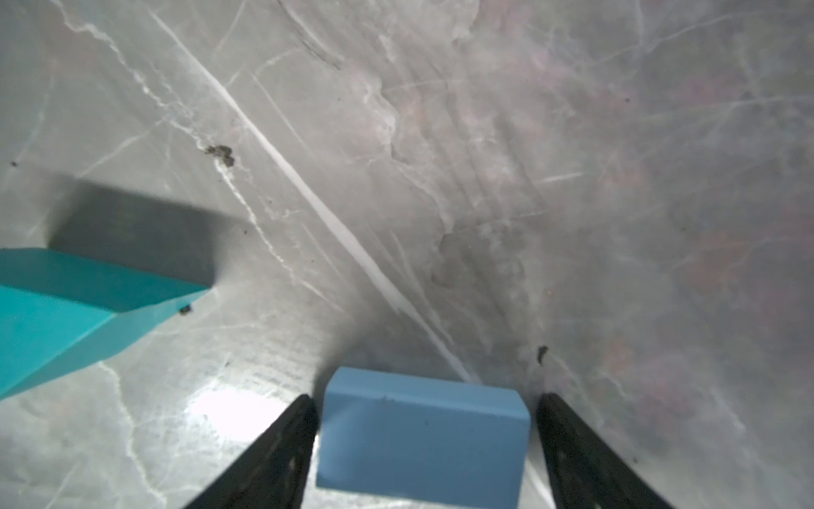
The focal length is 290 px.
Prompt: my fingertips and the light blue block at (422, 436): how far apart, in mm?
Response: 17 mm.

